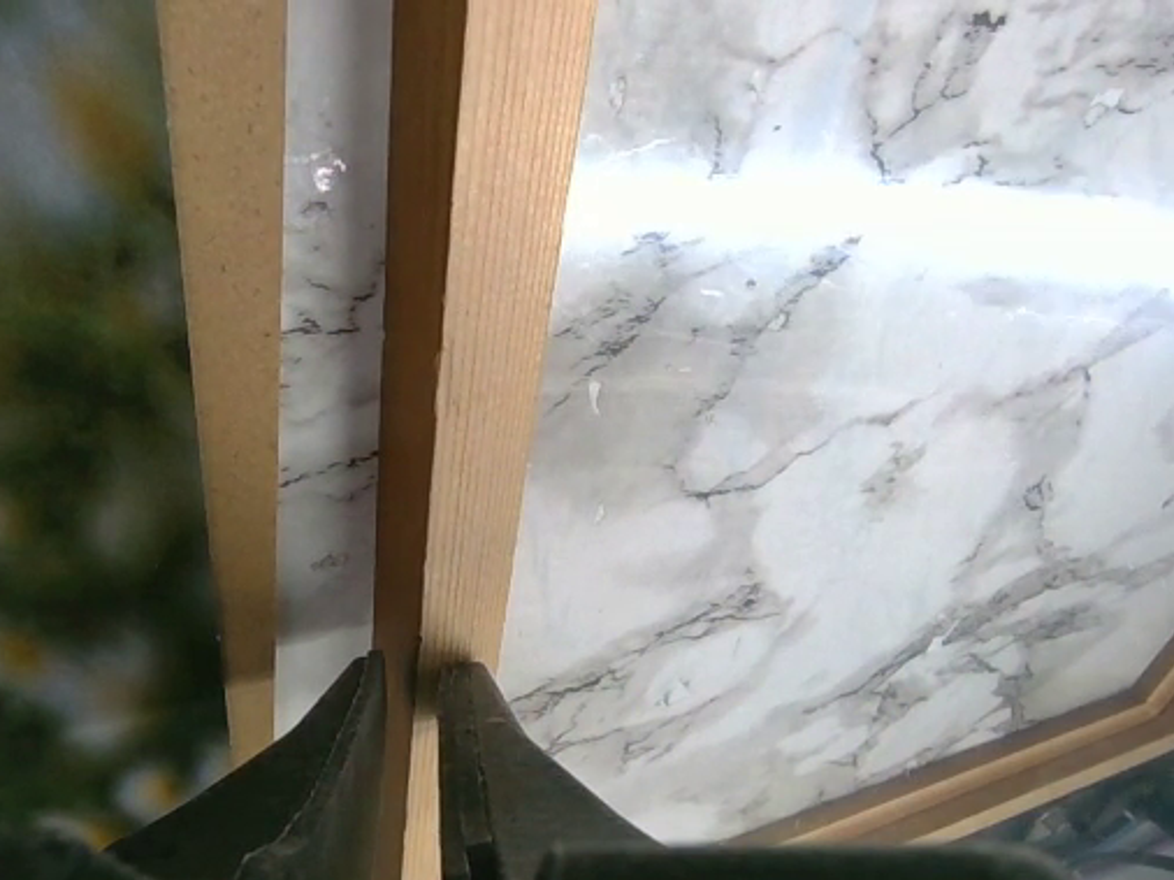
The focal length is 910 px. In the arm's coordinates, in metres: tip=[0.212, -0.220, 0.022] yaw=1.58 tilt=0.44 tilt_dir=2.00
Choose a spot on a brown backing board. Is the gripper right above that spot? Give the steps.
Brown backing board: pixel (221, 47)
Spot straight below the gripper: (389, 631)
Gap right in the picture ≈ -0.014 m
Gap up in the picture ≈ 0.092 m
Picture right, in the arm's axes = (cos(yaw), sin(yaw)) = (cos(1.58), sin(1.58)) = (-0.009, 1.000)
Picture up, in the arm's axes = (-sin(yaw), cos(yaw)) = (-1.000, -0.009)
Move = gap right * picture right + gap up * picture up = -0.014 * (-0.009, 1.000) + 0.092 * (-1.000, -0.009) = (-0.092, -0.015) m
Goal = tip + move = (0.212, -0.220) + (-0.092, -0.015) = (0.120, -0.235) m
Distance to move = sqrt((-0.092)^2 + (-0.015)^2) = 0.093 m
Lined up (within 0.02 m)? 0.093 >= 0.02, so no
